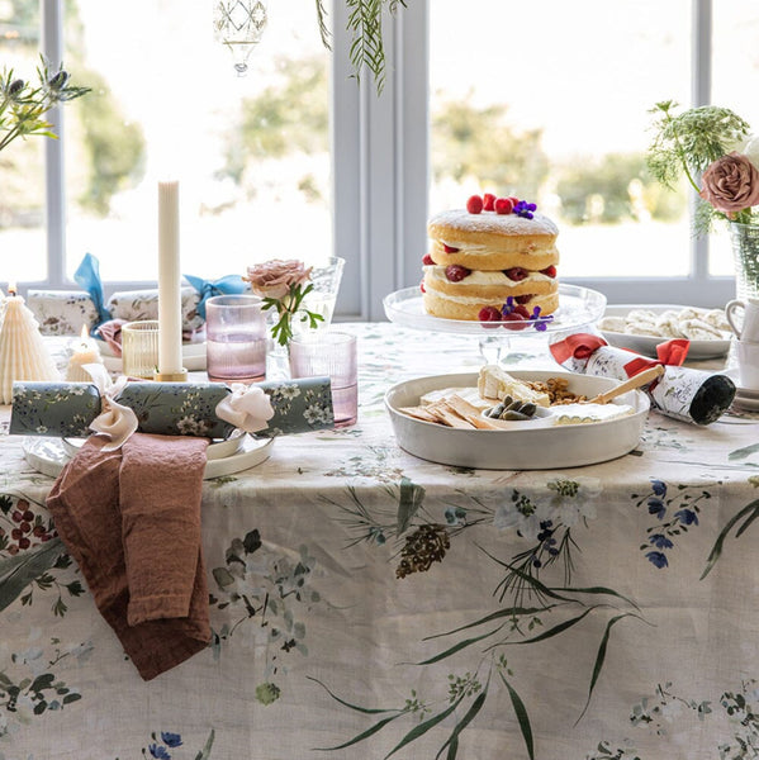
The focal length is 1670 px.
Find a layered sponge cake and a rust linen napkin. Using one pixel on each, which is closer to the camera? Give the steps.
Layered sponge cake: pixel (491, 261), depth: about 212.8 cm
Rust linen napkin: pixel (141, 542), depth: about 165.3 cm
Comparison: 165.3 < 212.8
Answer: rust linen napkin
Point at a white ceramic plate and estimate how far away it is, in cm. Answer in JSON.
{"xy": [520, 438], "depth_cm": 175.1}
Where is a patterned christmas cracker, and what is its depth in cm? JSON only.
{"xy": [166, 408], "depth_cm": 179.0}
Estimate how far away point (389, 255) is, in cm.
296.6
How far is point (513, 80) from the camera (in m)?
2.99
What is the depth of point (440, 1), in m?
2.92
